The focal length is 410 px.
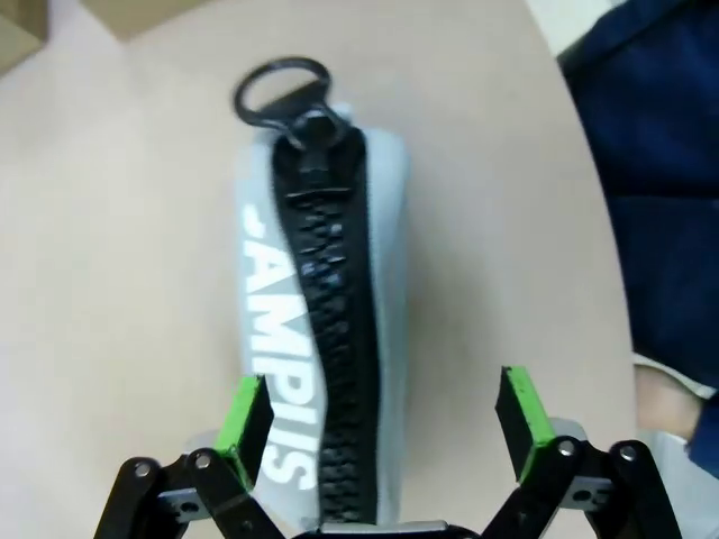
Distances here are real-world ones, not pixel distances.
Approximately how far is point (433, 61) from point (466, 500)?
281 millimetres

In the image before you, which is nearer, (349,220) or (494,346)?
(349,220)

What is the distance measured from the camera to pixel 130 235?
0.21 metres

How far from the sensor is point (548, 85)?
223 millimetres

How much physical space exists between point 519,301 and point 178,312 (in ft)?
0.65

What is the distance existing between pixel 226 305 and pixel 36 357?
145mm

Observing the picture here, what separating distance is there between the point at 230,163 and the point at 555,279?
203mm

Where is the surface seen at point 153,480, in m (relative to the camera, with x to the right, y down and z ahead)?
(-0.053, 0.052, 0.088)

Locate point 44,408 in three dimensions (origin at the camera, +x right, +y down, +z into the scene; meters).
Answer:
(-0.214, 0.089, 0.211)

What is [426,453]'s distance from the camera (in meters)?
0.24

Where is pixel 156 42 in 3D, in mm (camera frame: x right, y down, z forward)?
(-122, -143, 198)

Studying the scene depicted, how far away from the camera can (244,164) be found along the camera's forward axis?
0.21m

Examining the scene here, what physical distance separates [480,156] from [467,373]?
0.13 metres

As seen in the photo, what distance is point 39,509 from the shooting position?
216mm

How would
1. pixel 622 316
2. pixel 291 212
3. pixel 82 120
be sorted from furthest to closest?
1. pixel 622 316
2. pixel 82 120
3. pixel 291 212

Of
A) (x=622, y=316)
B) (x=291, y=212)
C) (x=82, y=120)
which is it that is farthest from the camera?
(x=622, y=316)

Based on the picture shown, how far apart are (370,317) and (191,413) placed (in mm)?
147

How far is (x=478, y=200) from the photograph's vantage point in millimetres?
225

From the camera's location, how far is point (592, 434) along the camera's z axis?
248 millimetres

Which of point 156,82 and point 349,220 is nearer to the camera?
point 349,220

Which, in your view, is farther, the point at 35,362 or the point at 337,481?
the point at 35,362

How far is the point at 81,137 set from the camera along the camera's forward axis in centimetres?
19.9

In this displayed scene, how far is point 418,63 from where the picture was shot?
0.21 meters
